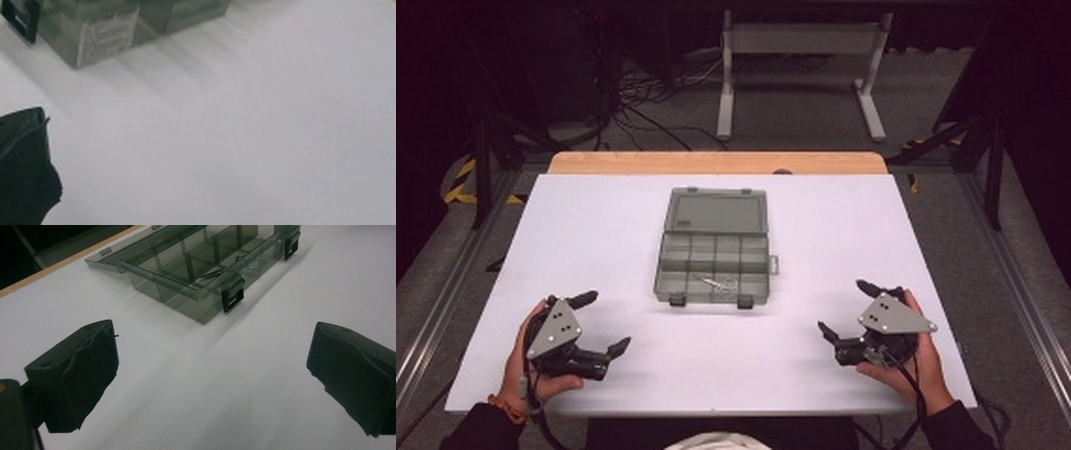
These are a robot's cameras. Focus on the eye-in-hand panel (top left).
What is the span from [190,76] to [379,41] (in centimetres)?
18.6

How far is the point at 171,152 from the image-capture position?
191 millimetres

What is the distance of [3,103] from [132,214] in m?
0.08

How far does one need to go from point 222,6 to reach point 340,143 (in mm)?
117

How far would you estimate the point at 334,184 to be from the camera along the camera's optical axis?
0.21 metres

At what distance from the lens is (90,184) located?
168 mm

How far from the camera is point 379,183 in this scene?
22.0cm

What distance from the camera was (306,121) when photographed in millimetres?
235

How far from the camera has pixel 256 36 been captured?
28.1 centimetres

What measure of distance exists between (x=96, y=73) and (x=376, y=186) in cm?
15.9

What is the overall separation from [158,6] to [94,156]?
0.09 metres

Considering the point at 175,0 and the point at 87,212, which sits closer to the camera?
the point at 87,212

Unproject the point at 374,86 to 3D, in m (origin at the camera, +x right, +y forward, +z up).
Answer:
(0.123, 0.283, 0.018)

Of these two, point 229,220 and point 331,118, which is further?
point 331,118

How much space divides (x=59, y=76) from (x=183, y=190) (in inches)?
3.35

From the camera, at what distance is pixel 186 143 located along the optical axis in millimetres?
197

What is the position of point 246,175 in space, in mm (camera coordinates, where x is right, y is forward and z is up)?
(23, 195, -30)

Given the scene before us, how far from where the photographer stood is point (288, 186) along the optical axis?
7.78 inches

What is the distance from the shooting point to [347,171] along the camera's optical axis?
21.8 cm

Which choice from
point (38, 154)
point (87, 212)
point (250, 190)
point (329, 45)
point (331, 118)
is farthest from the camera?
point (329, 45)

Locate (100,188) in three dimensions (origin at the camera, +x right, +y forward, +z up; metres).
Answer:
(-0.040, 0.168, -0.031)

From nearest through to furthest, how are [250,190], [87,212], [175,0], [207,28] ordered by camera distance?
[87,212], [250,190], [175,0], [207,28]

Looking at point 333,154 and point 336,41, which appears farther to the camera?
point 336,41
